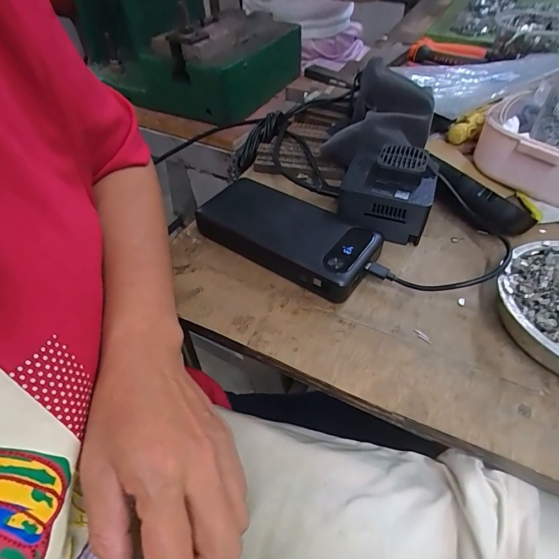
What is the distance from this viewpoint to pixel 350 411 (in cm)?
29.8

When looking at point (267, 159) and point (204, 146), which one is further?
point (204, 146)

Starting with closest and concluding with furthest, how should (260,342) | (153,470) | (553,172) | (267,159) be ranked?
(153,470)
(260,342)
(553,172)
(267,159)

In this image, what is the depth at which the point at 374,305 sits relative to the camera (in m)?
0.29

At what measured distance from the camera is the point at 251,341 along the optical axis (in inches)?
10.50

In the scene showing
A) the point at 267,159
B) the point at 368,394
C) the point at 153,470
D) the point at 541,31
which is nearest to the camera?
the point at 153,470

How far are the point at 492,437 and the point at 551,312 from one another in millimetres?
98

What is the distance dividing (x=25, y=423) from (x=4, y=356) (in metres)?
0.03

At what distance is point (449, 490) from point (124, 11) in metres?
0.74

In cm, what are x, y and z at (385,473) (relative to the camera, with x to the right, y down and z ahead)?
(6.9, 12.6, 24.1)

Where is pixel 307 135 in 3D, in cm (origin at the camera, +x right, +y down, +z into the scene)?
(3.4, -17.7, 45.6)

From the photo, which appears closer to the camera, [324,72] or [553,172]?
[553,172]

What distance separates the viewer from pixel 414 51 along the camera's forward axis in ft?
2.06

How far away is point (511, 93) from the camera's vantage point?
0.40 metres

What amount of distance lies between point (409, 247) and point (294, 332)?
0.14 meters

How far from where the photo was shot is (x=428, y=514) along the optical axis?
219 mm

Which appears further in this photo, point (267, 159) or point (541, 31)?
point (541, 31)

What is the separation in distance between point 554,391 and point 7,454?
30.8 centimetres

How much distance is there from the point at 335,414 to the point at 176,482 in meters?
0.16

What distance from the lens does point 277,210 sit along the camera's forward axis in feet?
1.07

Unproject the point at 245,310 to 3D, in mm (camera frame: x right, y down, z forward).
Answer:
(-26, 24, 285)

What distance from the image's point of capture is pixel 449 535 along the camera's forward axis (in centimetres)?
21.3

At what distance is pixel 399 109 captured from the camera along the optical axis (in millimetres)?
372
